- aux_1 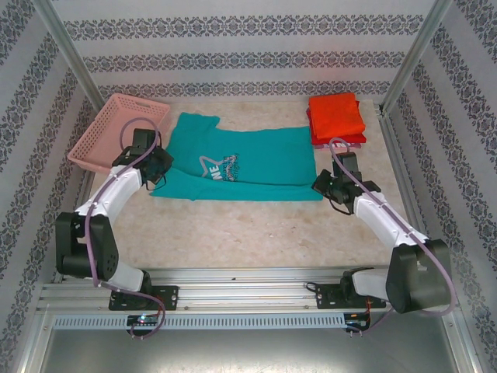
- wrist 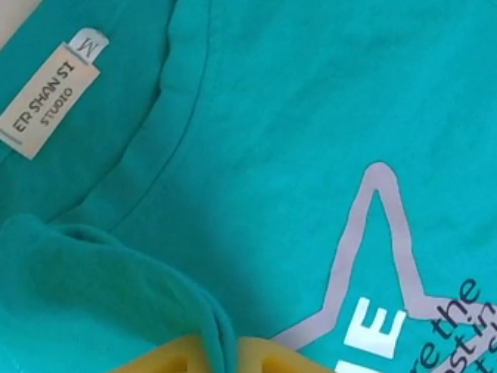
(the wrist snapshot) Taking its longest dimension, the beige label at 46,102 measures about 3.7 cm.
